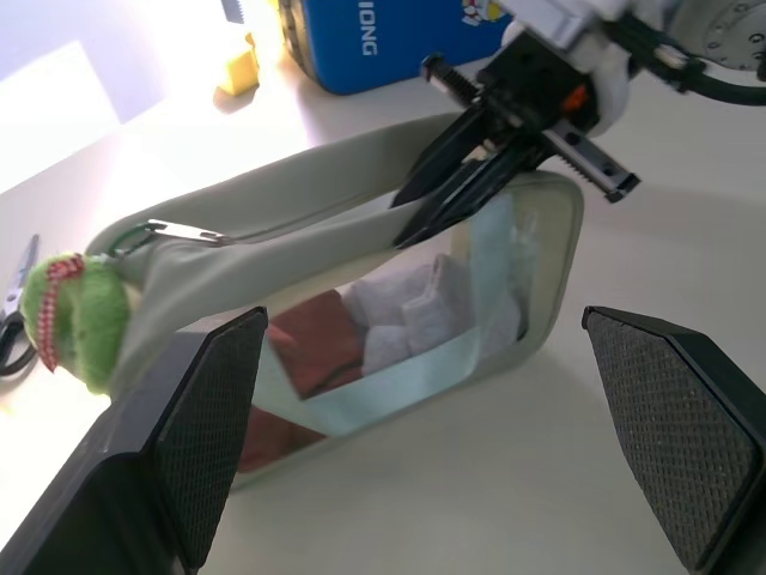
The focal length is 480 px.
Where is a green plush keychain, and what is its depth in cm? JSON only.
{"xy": [76, 319], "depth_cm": 19.6}
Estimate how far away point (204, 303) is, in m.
0.175
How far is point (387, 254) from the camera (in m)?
0.198
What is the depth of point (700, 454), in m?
0.066
